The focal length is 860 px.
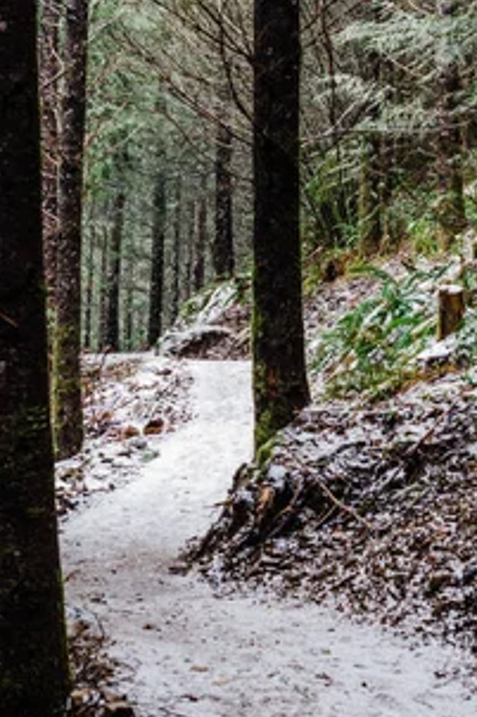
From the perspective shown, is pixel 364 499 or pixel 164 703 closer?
pixel 164 703

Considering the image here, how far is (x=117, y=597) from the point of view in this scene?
6.51m

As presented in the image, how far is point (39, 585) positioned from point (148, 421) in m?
8.68

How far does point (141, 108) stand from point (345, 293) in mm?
11489

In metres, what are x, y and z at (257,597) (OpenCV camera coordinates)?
(0.13, 1.70, 6.29)

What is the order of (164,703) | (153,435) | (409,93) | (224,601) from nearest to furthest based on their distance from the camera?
(164,703), (224,601), (153,435), (409,93)

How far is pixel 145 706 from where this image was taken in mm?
4270

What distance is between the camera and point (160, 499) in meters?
9.54

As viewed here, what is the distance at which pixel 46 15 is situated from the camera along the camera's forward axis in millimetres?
14272

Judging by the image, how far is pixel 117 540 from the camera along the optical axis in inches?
327

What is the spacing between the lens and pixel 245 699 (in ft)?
14.4

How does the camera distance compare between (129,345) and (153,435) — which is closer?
(153,435)

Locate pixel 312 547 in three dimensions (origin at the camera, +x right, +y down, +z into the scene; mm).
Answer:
(547, 1412, 6615)

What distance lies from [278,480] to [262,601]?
1.20 metres

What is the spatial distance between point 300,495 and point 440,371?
77.0 inches

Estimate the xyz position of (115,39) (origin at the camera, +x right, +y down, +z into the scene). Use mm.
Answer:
(-2754, -7136, 18542)

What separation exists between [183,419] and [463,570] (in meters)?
7.81

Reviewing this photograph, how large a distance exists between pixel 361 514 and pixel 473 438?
1.00 m

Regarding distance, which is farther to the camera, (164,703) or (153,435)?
(153,435)

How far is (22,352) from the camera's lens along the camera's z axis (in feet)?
12.6

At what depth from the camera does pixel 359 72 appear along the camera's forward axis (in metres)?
17.3

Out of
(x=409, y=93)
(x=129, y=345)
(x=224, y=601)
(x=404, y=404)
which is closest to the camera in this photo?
(x=224, y=601)

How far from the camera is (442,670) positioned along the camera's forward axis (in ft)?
15.1
